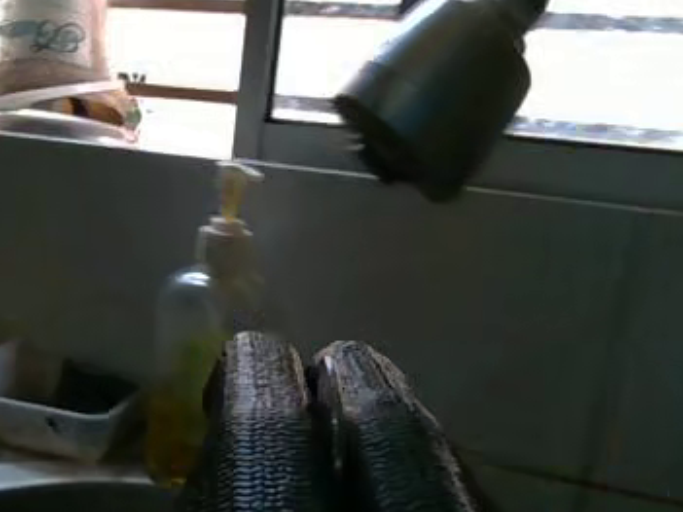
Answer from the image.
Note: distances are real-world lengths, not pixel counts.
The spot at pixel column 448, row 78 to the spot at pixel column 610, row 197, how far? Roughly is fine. 28 centimeters
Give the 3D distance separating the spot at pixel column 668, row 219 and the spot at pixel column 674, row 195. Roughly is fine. 5 centimeters
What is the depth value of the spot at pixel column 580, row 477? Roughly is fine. 45 centimeters
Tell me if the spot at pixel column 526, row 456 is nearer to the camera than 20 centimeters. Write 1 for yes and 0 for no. 0
